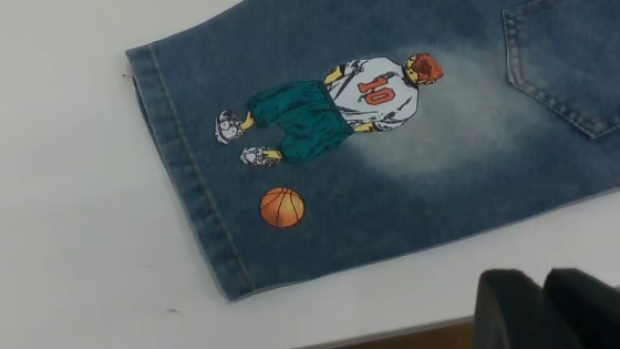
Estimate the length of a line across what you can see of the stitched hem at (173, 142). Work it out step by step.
Real size ≈ 17.5 cm
Endpoints: (133, 48), (240, 296)
Size in pixels = √((240 − 133)² + (296 − 48)²) = 270 px
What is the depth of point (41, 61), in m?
0.440
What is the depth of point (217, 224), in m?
0.400
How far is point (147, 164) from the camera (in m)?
0.417
